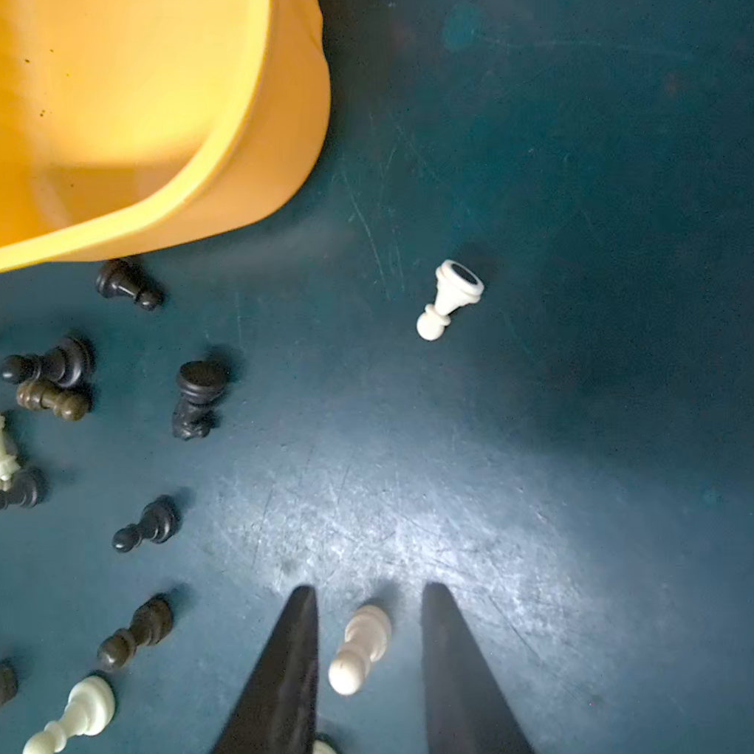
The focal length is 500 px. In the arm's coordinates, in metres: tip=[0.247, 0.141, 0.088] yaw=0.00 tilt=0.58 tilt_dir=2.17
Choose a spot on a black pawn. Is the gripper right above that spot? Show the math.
Black pawn: pixel (155, 526)
Where the gripper would land: (435, 497)
Gap right in the picture ≈ -0.113 m
Gap up in the picture ≈ -0.022 m
Picture right, in the arm's axes = (cos(yaw), sin(yaw)) = (cos(0.00), sin(0.00)) = (1.000, 0.000)
Picture up, in the arm's axes = (-sin(yaw), cos(yaw)) = (0.000, 1.000)
Move = gap right × picture right + gap up × picture up = -0.113 × (1.000, 0.000) + (-0.022) × (0.000, 1.000) = (-0.113, -0.022) m
New position = tip + move = (0.247, 0.141) + (-0.113, -0.022) = (0.134, 0.119) m
Length of the move = √((-0.113)² + (-0.022)²) = 0.115 m
Lined up (within 0.02 m)? 0.115 ≥ 0.02, so no
